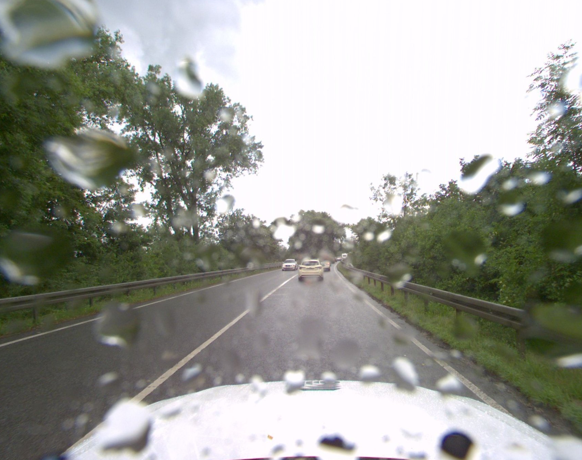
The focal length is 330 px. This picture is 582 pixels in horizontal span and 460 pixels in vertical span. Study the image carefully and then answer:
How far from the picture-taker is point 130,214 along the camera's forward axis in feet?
64.5

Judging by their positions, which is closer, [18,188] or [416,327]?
[416,327]

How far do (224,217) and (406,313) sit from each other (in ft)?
146

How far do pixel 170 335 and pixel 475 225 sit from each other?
10073 millimetres

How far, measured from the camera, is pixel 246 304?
11.1 metres

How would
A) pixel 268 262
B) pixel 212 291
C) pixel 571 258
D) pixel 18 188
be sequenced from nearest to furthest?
pixel 571 258 → pixel 18 188 → pixel 212 291 → pixel 268 262

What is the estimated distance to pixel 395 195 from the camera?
35593 millimetres

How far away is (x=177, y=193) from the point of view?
4246 cm

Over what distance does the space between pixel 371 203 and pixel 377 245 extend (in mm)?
14207

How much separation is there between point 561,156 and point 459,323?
361 centimetres

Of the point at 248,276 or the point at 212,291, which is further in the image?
the point at 248,276

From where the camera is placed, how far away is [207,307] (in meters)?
10.5

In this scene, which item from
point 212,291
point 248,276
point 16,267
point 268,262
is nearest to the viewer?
point 16,267

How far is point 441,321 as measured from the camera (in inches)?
276

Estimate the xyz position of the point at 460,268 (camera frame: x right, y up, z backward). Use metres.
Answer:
(5.00, -1.12, -9.47)

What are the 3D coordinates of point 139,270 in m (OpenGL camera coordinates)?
(-7.83, -2.12, -17.56)

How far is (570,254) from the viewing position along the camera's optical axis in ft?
18.0

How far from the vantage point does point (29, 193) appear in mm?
10485

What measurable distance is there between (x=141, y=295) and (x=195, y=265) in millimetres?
8245

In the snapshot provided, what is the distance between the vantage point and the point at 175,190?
4296 cm

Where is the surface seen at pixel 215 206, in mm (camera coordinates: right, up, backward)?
(-9979, 2923, -44934)

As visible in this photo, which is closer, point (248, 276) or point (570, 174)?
point (570, 174)

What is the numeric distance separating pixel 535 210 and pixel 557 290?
1515mm
